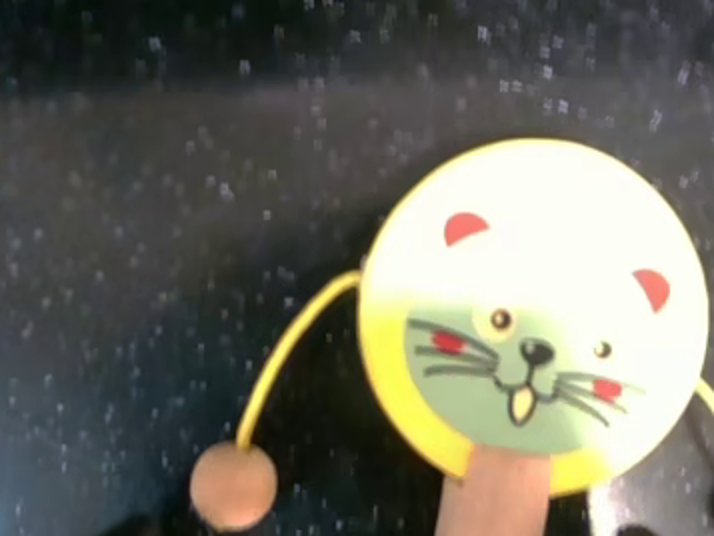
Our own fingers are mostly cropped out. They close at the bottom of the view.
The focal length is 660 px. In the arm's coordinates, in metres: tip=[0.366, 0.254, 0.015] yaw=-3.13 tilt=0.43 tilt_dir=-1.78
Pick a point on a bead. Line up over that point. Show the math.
Bead: at (235, 487)
Spot straight below the gripper: (387, 528)
Offset right in the picture ≈ -0.022 m
Offset up in the picture ≈ 0.008 m
Picture right, in the arm's axes = (cos(yaw), sin(yaw)) = (cos(-3.13), sin(-3.13)) = (-1.000, -0.012)
Picture up, in the arm's axes = (-sin(yaw), cos(yaw)) = (0.012, -1.000)
Move = offset right × picture right + offset up × picture up = -0.022 × (-1.000, -0.012) + 0.008 × (0.012, -1.000) = (0.022, -0.008) m
New position = tip + move = (0.366, 0.254) + (0.022, -0.008) = (0.388, 0.246) m
Distance to move = √(0.022² + (-0.008)²) = 0.023 m
Lined up already (within 0.02 m)? 0.023 ≥ 0.02, so no
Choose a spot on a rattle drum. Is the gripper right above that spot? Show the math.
Rattle drum: at (537, 315)
Spot straight below the gripper: (387, 528)
Offset right in the picture ≈ 0.016 m
Offset up in the picture ≈ 0.034 m
Picture right, in the arm's axes = (cos(yaw), sin(yaw)) = (cos(-3.13), sin(-3.13)) = (-1.000, -0.012)
Picture up, in the arm's axes = (-sin(yaw), cos(yaw)) = (0.012, -1.000)
Move = offset right × picture right + offset up × picture up = 0.016 × (-1.000, -0.012) + 0.034 × (0.012, -1.000) = (-0.016, -0.034) m
New position = tip + move = (0.366, 0.254) + (-0.016, -0.034) = (0.350, 0.220) m
Distance to move = √((-0.016)² + (-0.034)²) = 0.038 m
Lined up (within 0.02 m)? 0.038 ≥ 0.02, so no
